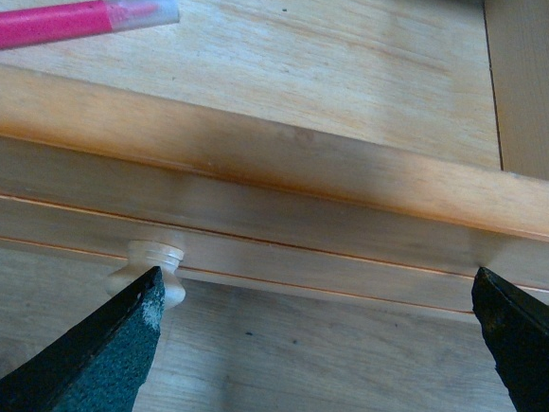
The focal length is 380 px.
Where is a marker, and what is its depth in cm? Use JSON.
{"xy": [68, 23], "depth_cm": 17.7}
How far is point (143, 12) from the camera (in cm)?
18.9
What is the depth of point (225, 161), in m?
0.066
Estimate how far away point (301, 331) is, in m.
0.442
